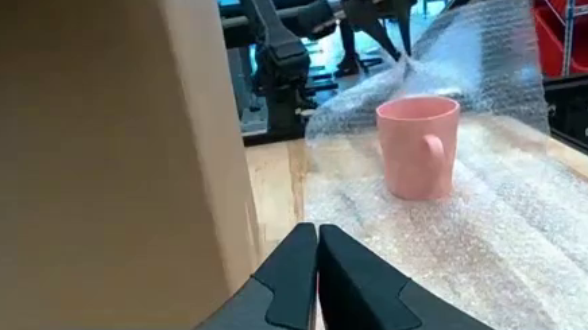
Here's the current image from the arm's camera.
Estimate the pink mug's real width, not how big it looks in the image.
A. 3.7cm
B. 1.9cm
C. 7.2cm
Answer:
C
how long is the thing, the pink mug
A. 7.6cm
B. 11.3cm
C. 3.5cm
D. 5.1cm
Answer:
B
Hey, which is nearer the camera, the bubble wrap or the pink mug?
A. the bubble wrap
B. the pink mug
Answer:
A
